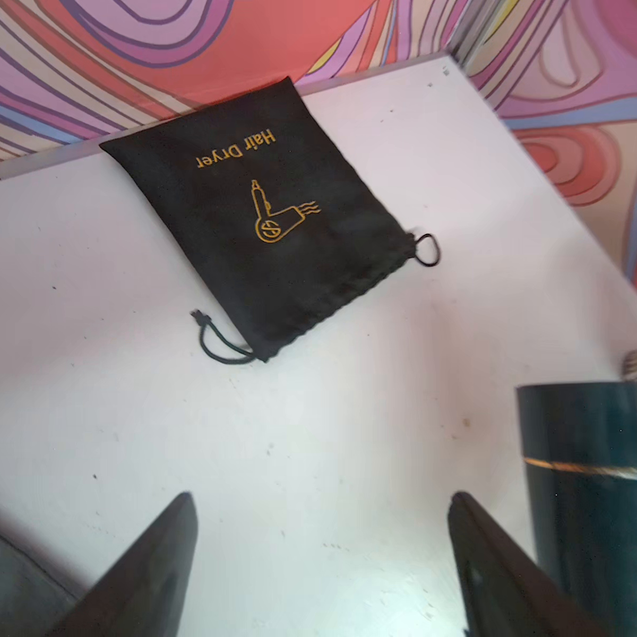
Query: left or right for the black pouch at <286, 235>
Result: Left
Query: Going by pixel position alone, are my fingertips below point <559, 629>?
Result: No
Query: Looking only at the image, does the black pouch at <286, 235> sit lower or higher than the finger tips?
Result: Higher
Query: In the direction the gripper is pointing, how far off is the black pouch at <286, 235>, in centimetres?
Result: 27.6 cm
